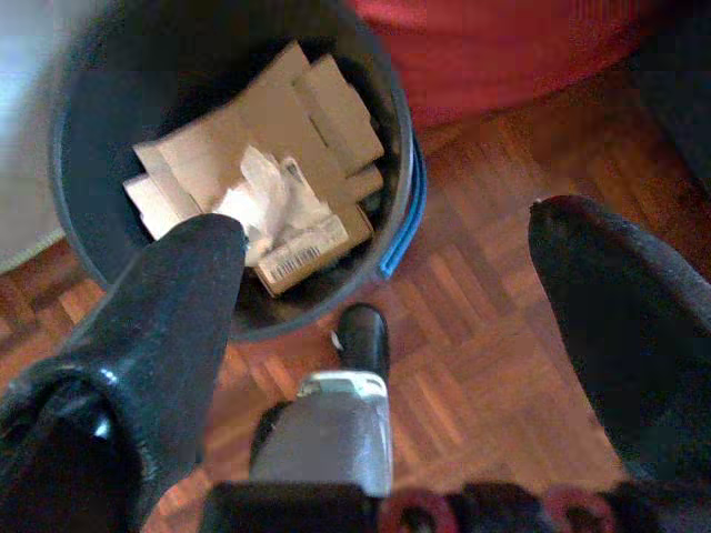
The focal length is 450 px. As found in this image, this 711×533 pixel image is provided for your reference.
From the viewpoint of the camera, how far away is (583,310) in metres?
0.081

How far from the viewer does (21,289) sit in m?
0.685

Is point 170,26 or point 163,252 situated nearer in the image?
point 163,252

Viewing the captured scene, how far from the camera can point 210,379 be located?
0.074 meters

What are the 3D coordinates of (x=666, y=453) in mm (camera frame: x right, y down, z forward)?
(44, 27, 63)

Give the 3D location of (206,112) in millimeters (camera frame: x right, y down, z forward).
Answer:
(-171, -167, 504)

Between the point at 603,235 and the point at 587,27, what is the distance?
516 millimetres

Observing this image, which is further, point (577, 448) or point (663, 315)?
point (577, 448)

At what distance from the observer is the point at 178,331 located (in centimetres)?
6.4

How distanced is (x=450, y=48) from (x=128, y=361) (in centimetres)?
44.4

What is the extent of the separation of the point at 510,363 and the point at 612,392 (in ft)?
1.907

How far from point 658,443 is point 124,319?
0.077m

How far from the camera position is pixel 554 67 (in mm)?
536

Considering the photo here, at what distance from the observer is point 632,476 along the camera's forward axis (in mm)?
67

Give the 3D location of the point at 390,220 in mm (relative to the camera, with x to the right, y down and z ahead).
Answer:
(27, -32, 363)

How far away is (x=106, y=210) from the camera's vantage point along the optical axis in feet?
1.378

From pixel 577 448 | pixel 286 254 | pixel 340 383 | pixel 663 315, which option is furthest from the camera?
pixel 577 448

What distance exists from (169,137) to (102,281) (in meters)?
0.190

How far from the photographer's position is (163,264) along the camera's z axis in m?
0.070

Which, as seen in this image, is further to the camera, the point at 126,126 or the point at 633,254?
the point at 126,126

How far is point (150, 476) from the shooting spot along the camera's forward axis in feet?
0.200

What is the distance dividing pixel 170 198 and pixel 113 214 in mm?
61

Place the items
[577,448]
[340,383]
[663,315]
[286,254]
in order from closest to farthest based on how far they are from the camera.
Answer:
[663,315] < [340,383] < [286,254] < [577,448]
